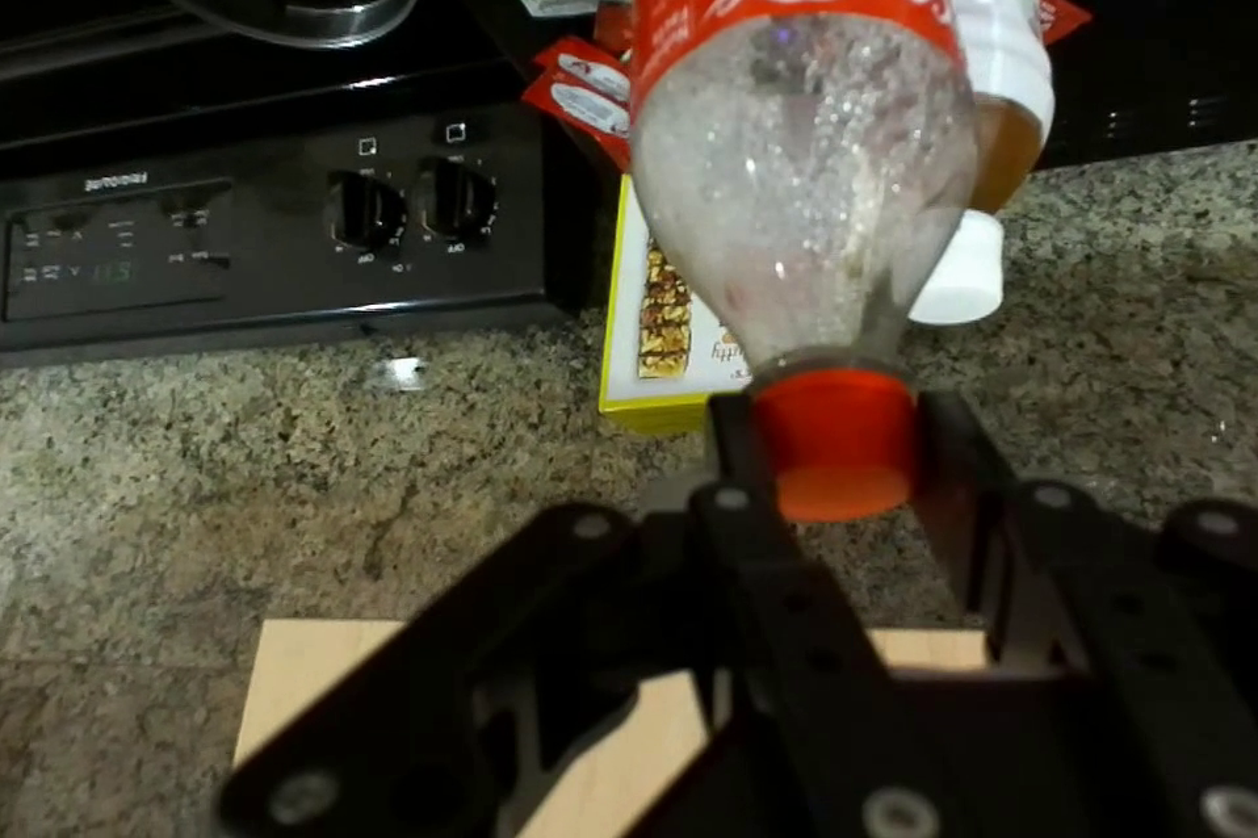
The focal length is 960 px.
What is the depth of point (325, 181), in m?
0.696
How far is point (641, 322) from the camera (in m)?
0.541
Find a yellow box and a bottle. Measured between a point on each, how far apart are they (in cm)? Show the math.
Yellow box: pixel (670, 356), depth ≈ 52.6 cm
Bottle: pixel (804, 130), depth ≈ 17.1 cm
Difference across the image ≈ 4.3 cm
Depth difference = 52.6 - 17.1 = 35.5 cm
Total distance = √(difference across the image² + depth difference²) = √(4.3² + 35.5²) = 35.8 cm
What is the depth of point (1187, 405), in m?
0.564
